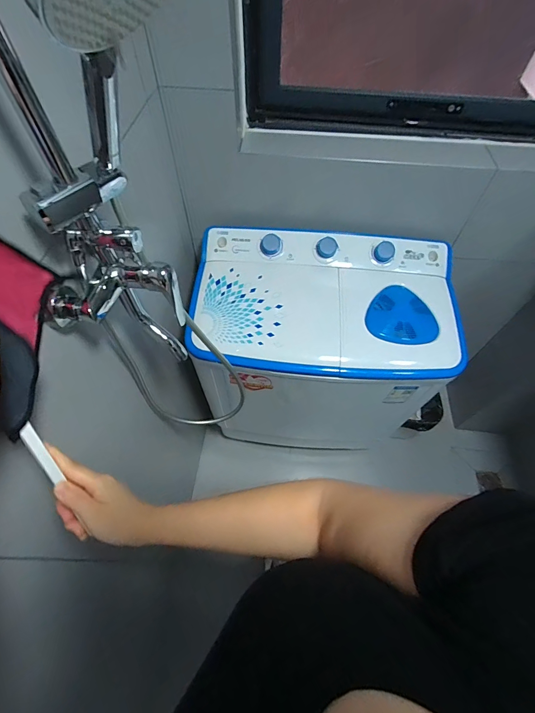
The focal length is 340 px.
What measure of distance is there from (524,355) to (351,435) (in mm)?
792

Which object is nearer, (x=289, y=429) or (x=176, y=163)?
(x=176, y=163)

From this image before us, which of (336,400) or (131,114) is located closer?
(131,114)

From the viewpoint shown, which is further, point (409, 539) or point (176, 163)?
point (176, 163)

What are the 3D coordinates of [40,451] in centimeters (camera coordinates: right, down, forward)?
(-24.3, 10.3, 36.1)

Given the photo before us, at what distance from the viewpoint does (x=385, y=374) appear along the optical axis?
81.7 cm

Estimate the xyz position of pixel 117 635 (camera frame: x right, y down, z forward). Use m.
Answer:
(-0.319, 0.594, 0.717)

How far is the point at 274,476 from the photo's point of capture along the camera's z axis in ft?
5.105

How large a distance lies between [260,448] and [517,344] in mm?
1189

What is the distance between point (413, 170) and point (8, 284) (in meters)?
1.117

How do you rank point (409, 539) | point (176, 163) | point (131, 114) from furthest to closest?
point (176, 163) > point (131, 114) > point (409, 539)

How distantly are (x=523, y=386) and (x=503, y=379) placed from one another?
0.274 ft

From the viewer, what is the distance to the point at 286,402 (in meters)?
1.539

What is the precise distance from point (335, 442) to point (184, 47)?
1431 millimetres

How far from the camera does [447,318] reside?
913 mm

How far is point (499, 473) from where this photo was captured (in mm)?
1423

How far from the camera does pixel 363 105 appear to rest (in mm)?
916

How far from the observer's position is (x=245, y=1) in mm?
724

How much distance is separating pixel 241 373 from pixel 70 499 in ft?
1.750

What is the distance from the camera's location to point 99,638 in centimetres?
67.5

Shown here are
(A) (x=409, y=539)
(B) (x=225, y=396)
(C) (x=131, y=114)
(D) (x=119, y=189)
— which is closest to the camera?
(A) (x=409, y=539)

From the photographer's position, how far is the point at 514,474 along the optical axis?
4.645ft

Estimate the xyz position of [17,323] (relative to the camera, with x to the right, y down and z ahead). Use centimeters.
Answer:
(-30.4, -4.0, 40.9)
